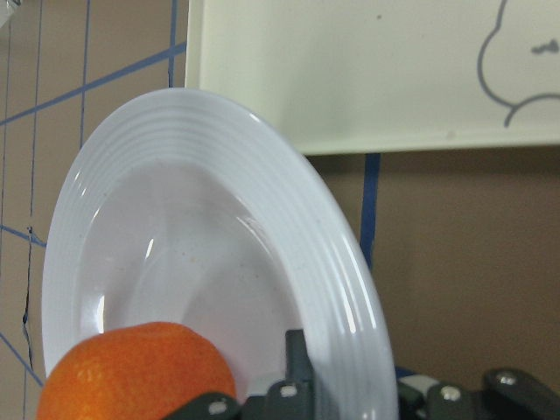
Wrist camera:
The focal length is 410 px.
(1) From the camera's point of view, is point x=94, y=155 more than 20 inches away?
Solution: no
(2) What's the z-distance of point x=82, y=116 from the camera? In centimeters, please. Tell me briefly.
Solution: The range from the camera to point x=82, y=116 is 58.5 centimeters.
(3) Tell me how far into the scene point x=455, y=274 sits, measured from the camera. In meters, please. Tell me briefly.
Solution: The camera is separated from point x=455, y=274 by 0.210 meters.
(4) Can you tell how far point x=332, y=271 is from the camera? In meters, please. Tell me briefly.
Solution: The range from the camera to point x=332, y=271 is 0.120 meters.
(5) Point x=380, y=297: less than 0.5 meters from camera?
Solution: yes
